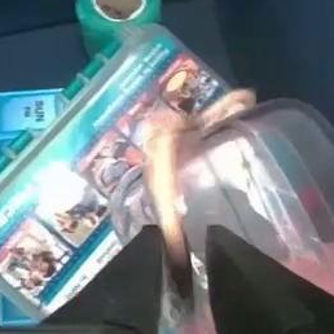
| the light-blue pill organizer seen at (x=16, y=113) range from camera | 238 millimeters |
| camera depth of pixel (x=0, y=318) | 214 millimeters |
| farther from viewpoint pixel (x=53, y=51) vs the printed packet seen at (x=72, y=187) | pixel (x=53, y=51) |
| nearest to cam (pixel (x=17, y=127)|pixel (x=192, y=39)) | pixel (x=17, y=127) |
